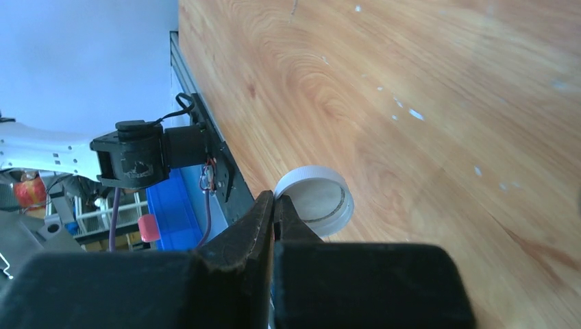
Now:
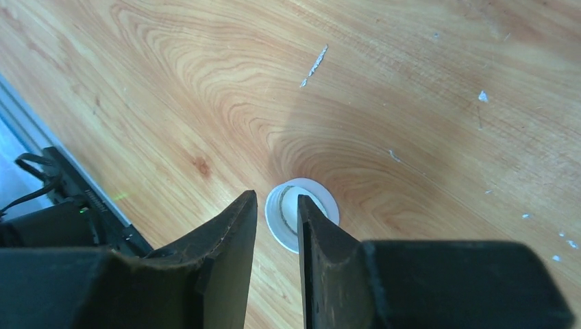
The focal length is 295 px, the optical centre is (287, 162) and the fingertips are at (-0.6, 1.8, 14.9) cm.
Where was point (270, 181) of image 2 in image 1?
[277, 92]
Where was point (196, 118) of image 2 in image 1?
[250, 57]
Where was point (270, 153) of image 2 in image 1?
[277, 72]
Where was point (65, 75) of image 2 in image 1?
[202, 43]
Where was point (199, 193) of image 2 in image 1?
[251, 110]
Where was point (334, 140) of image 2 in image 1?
[301, 56]
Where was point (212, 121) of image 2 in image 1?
[256, 57]
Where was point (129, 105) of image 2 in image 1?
[225, 56]
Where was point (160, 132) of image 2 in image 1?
[236, 71]
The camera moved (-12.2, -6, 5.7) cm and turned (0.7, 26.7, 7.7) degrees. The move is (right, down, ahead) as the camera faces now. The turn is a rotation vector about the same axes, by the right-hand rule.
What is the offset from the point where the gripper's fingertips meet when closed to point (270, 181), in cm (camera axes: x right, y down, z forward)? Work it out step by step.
In image 1: (277, 92)
Lens distortion: small
Without the rotation = (277, 92) rotated by (-0.7, -26.7, -7.7) degrees = (115, 98)
Disparity in x = 115 - 270 = -155 px
Pixels from centre = 115 - 287 = -172 px
Depth = (focal length × move right - pixels from centre × move ahead) / disparity = (295 × (-12.2) - (-172) × 5.7) / (-155) = (-3599 - (-980.4)) / (-155) = -2618.6 / (-155) = 16.9 cm
Right of the camera = (x - centre x) × depth / focal length = (270 - 287) × 16.9 / 295 = -1.0 cm
Down from the camera = (y - centre y) × depth / focal length = (181 - 162) × 16.9 / 295 = 1.1 cm
From the fingertips = (right, down, depth) - fingertips = (-1.0, 1.1, 16.9) - (-0.6, 1.8, 14.9) = (-0.4, -0.7, 2.0) cm
Would closing now pinch that exact spot? no
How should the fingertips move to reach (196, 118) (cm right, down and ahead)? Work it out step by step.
In image 1: (250, 57)
Lens distortion: small
Without the rotation = (250, 57) rotated by (-0.7, -26.7, -7.7) degrees = (72, 57)
Disparity in x = 72 - 196 = -124 px
Pixels from centre = 72 - 287 = -215 px
Depth = (focal length × move right - pixels from centre × move ahead) / disparity = (295 × (-12.2) - (-215) × 5.7) / (-124) = (-3599 - (-1225.5)) / (-124) = -2373.5 / (-124) = 19.1 cm
Right of the camera = (x - centre x) × depth / focal length = (196 - 287) × 19.1 / 295 = -5.9 cm
Down from the camera = (y - centre y) × depth / focal length = (118 - 162) × 19.1 / 295 = -2.8 cm
From the fingertips = (right, down, depth) - fingertips = (-5.9, -2.8, 19.1) - (-0.6, 1.8, 14.9) = (-5.3, -4.6, 4.2) cm
Would closing now pinch that exact spot? no
